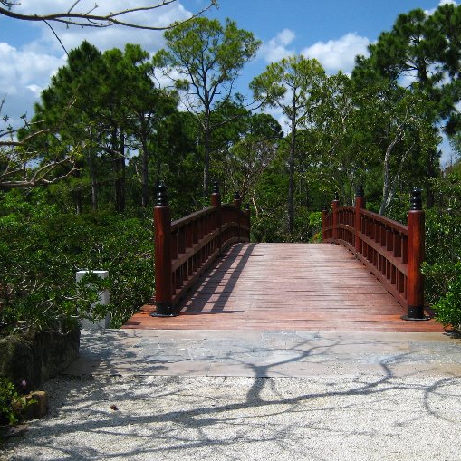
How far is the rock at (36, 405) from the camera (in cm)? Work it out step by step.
Edges: (36, 390), (36, 419)
Actual size: about 16.6 cm
Size in pixels = 419 - 390 = 29 px
Focal length: about 660 px
Distance = focal length * actual size / size in pixels = 660 * 16.6 / 29 = 377.8 cm
